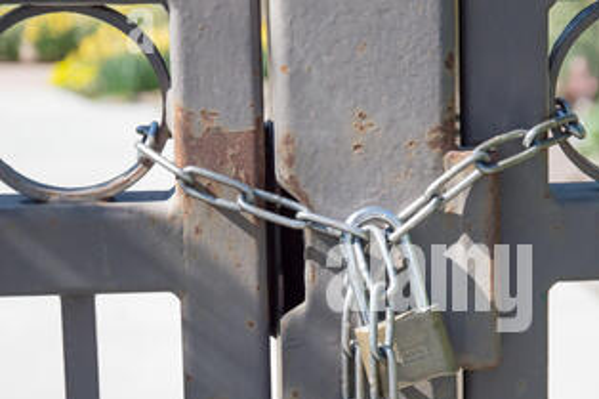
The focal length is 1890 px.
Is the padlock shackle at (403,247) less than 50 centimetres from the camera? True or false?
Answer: False
